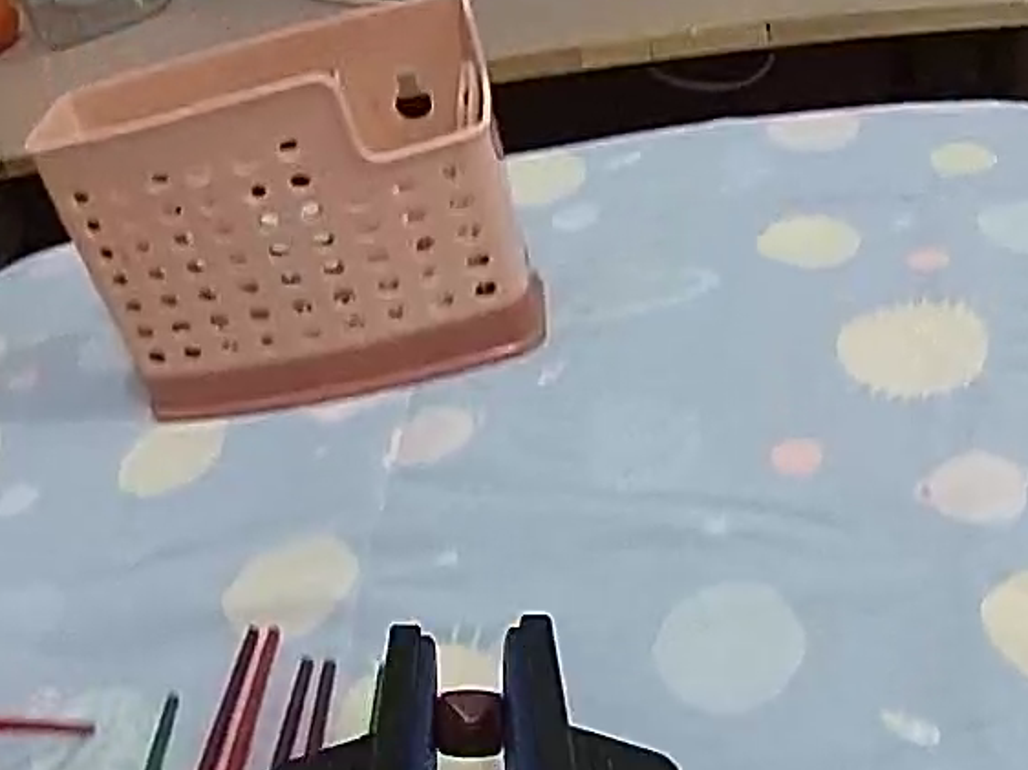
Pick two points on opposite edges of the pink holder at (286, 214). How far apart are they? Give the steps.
Physical size ≈ 16.0 cm
Edge pixels: (240, 44), (330, 397)
Size in the image = √((330 − 240)² + (397 − 44)²) = 364 px
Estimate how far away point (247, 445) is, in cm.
48.6
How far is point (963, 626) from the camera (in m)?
0.322
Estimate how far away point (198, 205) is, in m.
0.444
